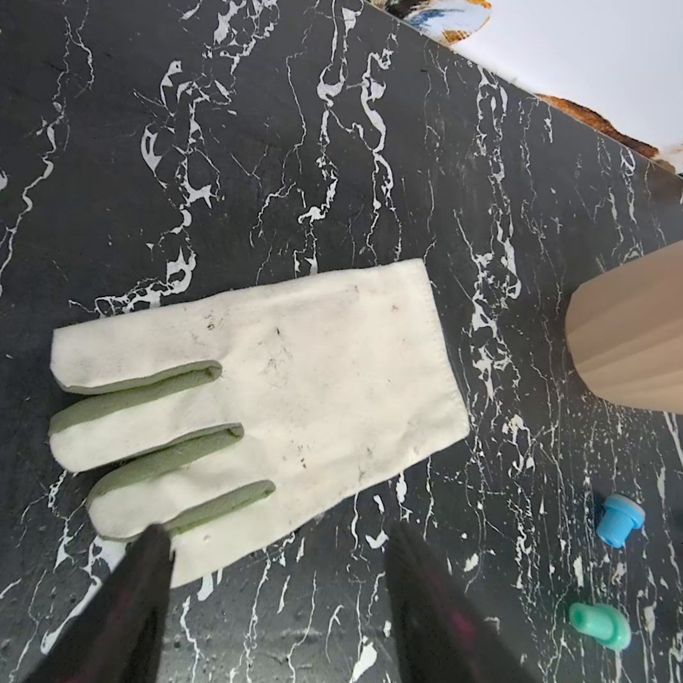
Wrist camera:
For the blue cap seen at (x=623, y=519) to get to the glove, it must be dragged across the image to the left.
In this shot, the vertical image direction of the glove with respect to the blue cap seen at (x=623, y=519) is up.
